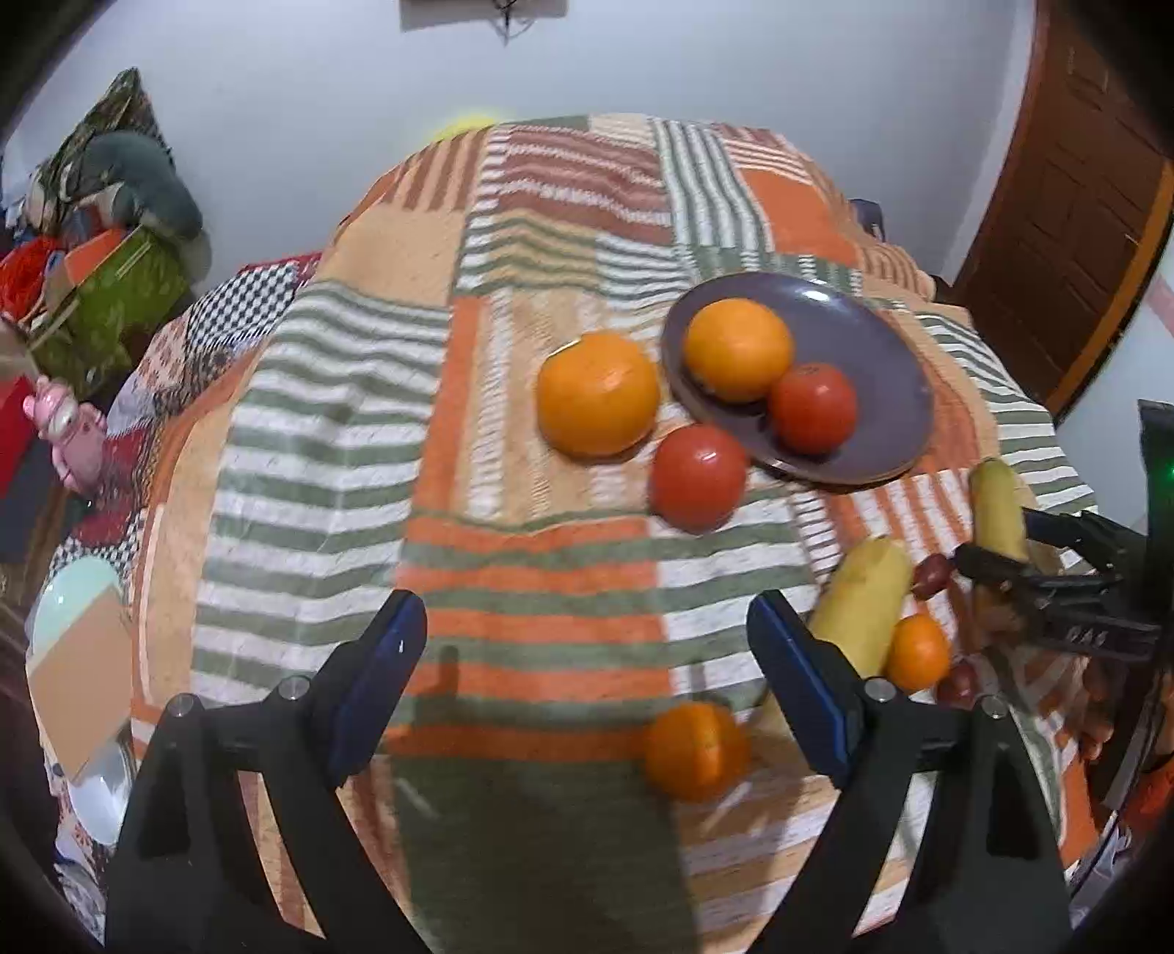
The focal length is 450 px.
If a tool sweeps the tomato at (813,398) rightward in the camera image, does the tomato at (813,398) get closer to the small orange at (596,392)?
(A) yes (B) no
Answer:
B
Tapping the tomato at (813,398) on its left edge sends it which way, toward the centre or away from the centre of the image?
(A) toward the centre (B) away from the centre
Answer:
B
